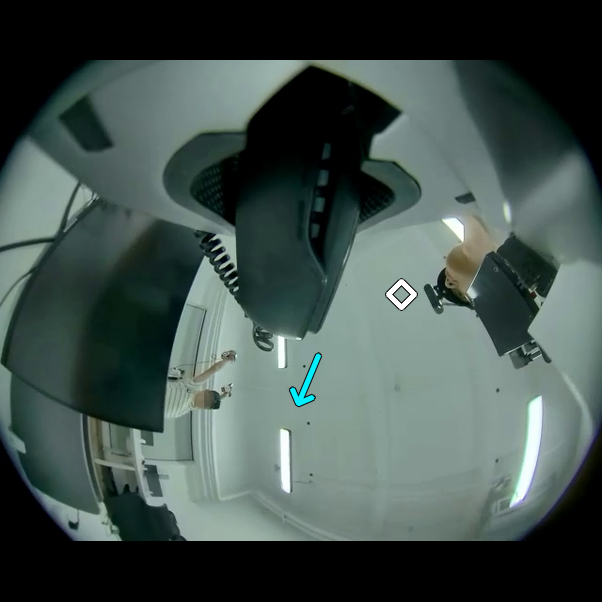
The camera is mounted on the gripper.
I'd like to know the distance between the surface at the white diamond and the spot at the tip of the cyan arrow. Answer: 8.8 feet
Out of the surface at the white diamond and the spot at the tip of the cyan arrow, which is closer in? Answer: the surface at the white diamond
